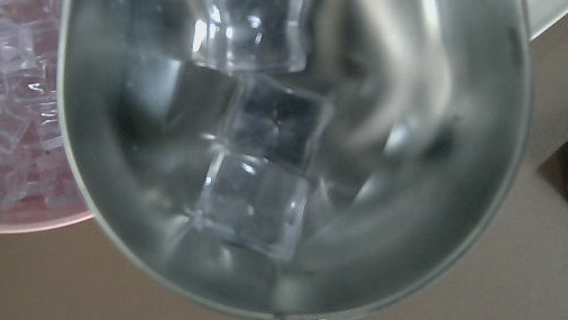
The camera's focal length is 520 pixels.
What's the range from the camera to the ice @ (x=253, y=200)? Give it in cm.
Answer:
approximately 13cm
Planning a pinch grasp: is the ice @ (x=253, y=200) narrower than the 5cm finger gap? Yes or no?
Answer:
yes
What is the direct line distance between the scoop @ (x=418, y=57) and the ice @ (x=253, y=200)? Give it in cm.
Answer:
approximately 6cm
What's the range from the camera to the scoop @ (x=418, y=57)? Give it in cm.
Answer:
approximately 14cm
